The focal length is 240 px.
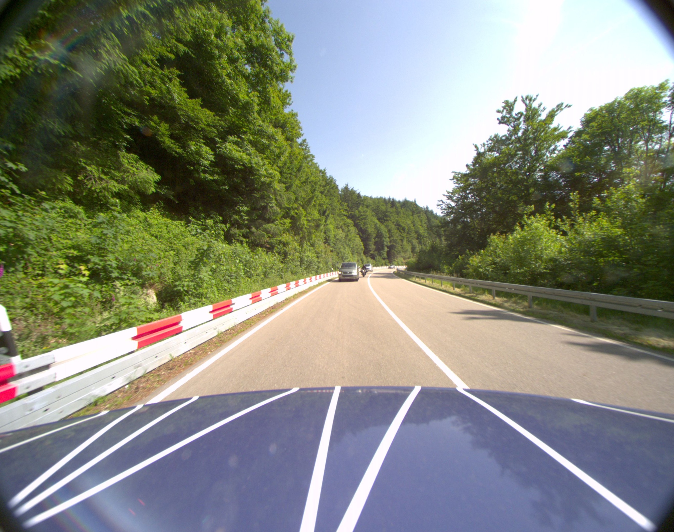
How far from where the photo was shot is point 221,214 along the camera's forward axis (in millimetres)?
16134

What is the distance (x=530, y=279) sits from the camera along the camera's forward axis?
11.7 metres

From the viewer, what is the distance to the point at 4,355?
12.1 feet

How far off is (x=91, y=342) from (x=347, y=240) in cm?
6379

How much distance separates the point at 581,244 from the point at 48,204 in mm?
17199

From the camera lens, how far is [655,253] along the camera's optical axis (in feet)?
23.7

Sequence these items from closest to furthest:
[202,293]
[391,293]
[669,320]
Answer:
[669,320]
[202,293]
[391,293]

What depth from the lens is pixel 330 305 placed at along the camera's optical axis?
10.0 m

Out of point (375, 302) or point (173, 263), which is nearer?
point (173, 263)

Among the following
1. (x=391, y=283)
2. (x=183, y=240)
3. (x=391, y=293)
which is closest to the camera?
(x=183, y=240)

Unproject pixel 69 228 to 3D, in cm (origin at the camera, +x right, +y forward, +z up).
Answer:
(-732, 645, 110)

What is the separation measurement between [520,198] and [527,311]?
99.6 ft

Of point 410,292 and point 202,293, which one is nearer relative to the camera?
point 202,293

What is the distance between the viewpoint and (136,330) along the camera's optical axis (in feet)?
16.2

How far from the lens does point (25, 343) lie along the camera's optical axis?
401 cm

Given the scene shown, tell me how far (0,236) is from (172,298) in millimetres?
3263

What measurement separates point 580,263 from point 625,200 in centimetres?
254

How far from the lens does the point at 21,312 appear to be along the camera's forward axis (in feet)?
14.0

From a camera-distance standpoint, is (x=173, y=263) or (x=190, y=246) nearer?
(x=173, y=263)

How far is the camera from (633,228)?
26.2ft

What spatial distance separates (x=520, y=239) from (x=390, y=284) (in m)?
9.80

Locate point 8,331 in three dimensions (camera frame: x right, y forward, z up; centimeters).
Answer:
(-575, 413, -110)

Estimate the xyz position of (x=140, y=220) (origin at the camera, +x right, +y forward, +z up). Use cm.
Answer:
(-772, 922, 186)
